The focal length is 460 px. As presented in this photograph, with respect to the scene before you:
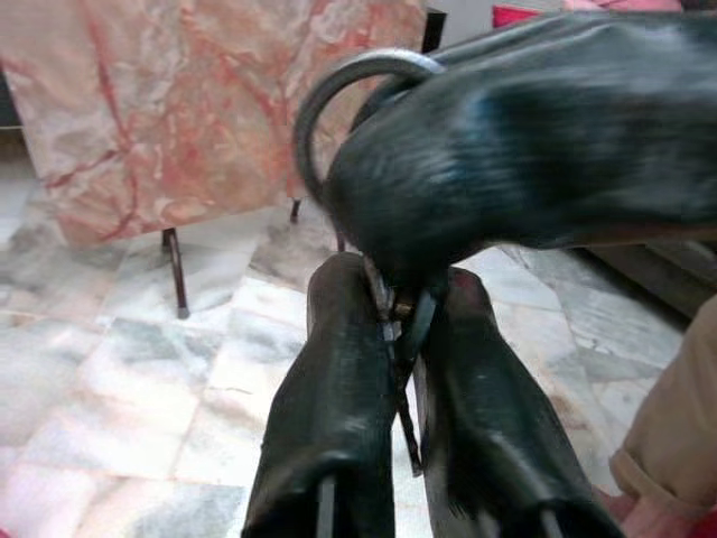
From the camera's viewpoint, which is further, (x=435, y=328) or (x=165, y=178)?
(x=165, y=178)

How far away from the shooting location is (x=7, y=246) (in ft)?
4.007

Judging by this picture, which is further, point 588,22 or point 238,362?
point 238,362

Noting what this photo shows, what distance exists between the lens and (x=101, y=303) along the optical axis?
1118mm

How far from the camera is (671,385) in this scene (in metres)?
0.603

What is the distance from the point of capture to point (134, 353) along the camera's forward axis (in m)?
1.022

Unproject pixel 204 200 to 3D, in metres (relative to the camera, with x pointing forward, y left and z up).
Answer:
(1.008, 0.350, 0.155)

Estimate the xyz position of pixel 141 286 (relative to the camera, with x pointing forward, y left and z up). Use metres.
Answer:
(1.184, 0.576, -0.044)

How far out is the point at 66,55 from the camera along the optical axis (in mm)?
727

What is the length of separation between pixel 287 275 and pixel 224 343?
29.1cm

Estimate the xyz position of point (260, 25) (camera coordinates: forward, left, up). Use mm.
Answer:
(874, 196, 475)

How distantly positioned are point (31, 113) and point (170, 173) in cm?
24.8

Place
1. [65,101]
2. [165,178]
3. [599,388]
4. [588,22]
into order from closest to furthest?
[588,22] < [65,101] < [165,178] < [599,388]

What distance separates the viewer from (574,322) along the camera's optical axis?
4.311 feet

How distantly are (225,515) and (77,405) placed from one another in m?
0.387

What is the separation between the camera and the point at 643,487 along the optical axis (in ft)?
2.031

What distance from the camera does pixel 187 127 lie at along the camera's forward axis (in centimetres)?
90.0

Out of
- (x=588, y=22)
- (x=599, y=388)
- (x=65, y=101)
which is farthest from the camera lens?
(x=599, y=388)

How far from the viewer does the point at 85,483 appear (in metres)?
0.804

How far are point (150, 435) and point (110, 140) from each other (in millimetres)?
569

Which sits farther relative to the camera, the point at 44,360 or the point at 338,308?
the point at 44,360

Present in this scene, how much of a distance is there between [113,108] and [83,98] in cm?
4.8

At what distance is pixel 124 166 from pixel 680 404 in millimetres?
991
